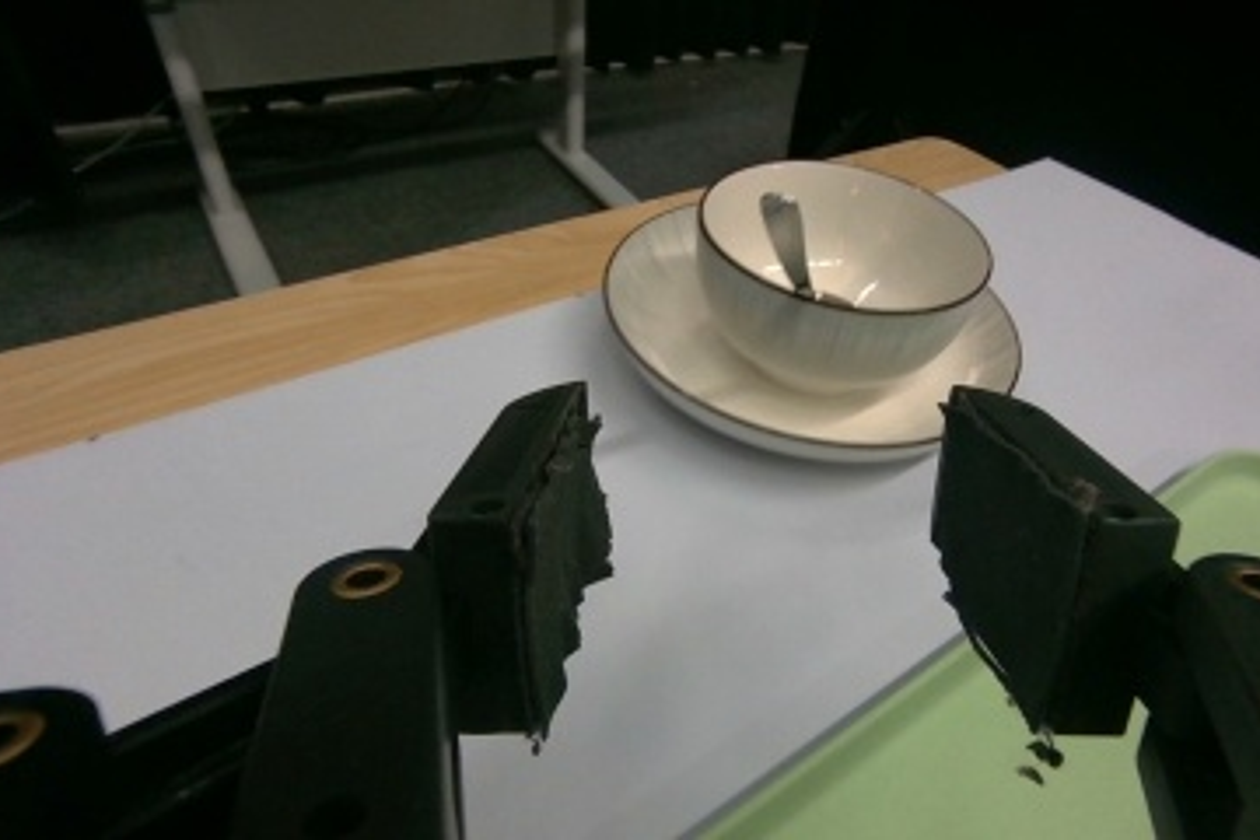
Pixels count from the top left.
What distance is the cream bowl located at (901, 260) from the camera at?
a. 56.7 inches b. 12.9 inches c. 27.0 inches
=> b
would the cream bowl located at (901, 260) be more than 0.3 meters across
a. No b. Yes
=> a
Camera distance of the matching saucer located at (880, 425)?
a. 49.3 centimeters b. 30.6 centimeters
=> b
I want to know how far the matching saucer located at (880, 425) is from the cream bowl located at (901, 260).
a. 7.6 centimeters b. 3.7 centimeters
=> a
